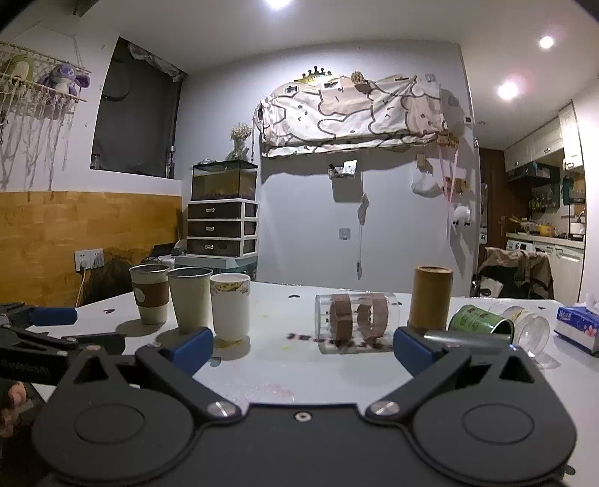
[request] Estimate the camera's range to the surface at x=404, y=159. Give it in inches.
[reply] Approx. 49.6 inches.
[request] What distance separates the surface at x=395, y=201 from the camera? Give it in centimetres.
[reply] Approx. 130.4 centimetres.
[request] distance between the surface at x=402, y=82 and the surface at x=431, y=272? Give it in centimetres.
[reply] Approx. 125.2 centimetres.
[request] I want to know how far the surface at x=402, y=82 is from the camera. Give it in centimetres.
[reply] Approx. 118.0 centimetres.
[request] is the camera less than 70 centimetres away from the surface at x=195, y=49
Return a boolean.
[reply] False
